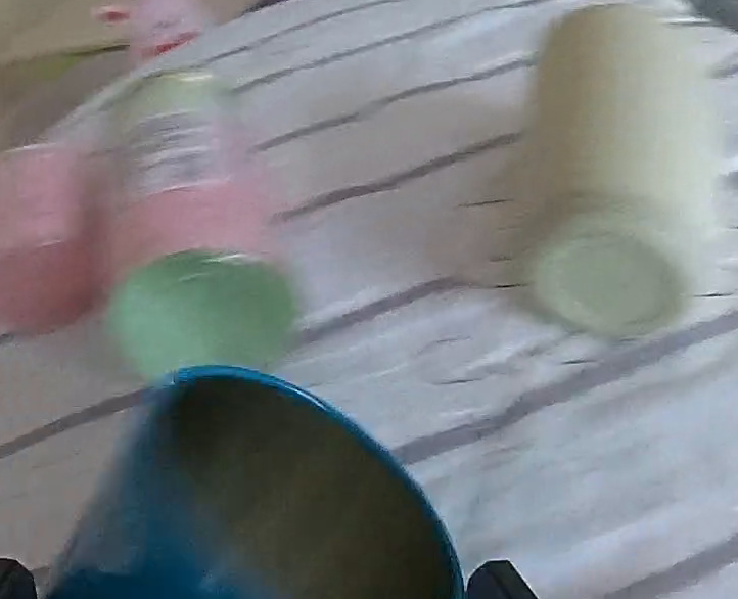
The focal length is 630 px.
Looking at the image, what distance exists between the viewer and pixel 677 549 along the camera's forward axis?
0.484 ft

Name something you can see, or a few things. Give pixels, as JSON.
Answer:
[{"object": "blue cup", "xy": [251, 572]}]

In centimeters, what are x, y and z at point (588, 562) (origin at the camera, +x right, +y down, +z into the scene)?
(6.1, 6.6, 15.1)

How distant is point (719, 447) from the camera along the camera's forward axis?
6.47 inches

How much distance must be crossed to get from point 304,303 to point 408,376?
0.05 metres

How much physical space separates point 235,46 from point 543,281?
0.987 ft

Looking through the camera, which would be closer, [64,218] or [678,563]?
[678,563]

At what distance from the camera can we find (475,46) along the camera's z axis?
336mm

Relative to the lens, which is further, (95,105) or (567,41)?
(95,105)

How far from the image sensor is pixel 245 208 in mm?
202

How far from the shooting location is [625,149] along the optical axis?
166mm

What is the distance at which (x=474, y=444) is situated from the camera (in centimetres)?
18.3

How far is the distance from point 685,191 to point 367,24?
274mm

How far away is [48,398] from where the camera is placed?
226 millimetres

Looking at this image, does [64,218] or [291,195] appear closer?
[64,218]

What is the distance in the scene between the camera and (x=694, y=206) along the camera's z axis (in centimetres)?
16.1

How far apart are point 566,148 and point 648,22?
72 millimetres

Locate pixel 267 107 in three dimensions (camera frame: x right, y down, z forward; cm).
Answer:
(-5.2, -10.6, 33.2)
